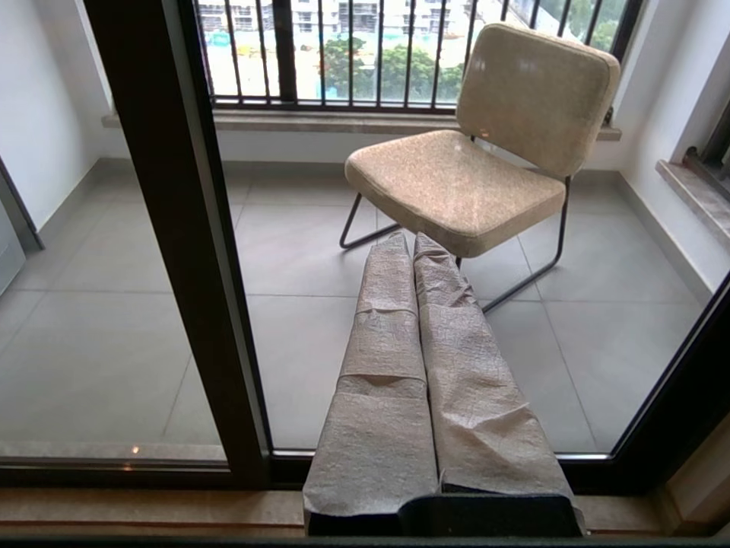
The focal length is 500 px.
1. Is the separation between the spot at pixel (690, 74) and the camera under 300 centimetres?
yes
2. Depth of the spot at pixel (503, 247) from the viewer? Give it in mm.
1929 millimetres
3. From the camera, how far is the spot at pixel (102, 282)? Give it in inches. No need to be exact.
70 inches
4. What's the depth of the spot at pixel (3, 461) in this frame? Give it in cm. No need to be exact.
123 centimetres
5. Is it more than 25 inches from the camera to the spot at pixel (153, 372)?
yes
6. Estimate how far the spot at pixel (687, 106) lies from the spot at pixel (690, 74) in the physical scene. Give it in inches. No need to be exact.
4 inches
